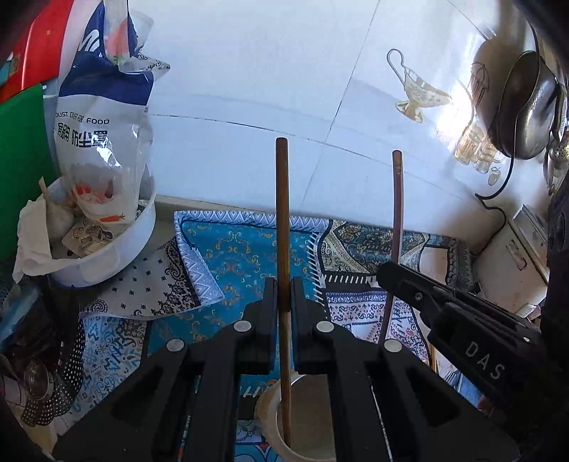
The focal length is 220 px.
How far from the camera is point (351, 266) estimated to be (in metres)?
0.36

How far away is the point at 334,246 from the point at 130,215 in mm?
311

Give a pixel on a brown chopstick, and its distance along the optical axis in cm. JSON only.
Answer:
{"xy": [282, 213], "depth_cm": 12.4}

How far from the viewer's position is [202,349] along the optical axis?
2.73 inches

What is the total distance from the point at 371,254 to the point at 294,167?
223mm

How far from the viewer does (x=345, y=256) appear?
14.76 inches

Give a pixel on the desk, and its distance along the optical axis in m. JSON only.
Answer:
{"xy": [227, 255], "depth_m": 0.309}

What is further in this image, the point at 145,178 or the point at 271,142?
the point at 271,142

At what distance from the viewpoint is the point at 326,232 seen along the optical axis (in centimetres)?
34.4

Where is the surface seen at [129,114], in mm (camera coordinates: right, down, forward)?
(-123, -91, 123)

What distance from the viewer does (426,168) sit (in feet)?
0.95

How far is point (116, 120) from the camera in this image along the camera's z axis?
0.394 ft

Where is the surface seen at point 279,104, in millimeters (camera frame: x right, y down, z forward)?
(-6, -145, 226)

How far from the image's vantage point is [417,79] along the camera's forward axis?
7.62 inches

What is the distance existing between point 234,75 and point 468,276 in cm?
60.5

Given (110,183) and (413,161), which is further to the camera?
(413,161)

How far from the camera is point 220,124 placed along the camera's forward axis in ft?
0.78

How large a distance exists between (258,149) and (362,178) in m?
0.15

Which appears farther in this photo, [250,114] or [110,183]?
[250,114]
